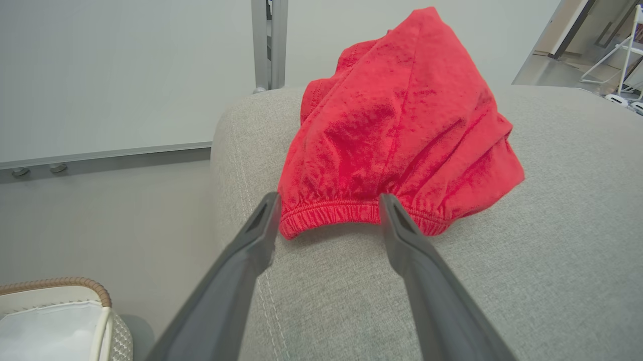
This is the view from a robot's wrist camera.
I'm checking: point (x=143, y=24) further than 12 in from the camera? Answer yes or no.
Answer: Yes.
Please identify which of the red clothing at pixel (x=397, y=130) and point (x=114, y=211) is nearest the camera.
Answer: red clothing at pixel (x=397, y=130)
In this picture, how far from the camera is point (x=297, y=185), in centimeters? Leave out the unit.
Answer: 19.1
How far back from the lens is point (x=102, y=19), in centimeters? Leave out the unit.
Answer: 47.1
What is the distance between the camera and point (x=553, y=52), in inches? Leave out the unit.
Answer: 123.2
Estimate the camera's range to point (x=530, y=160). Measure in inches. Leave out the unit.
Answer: 11.7
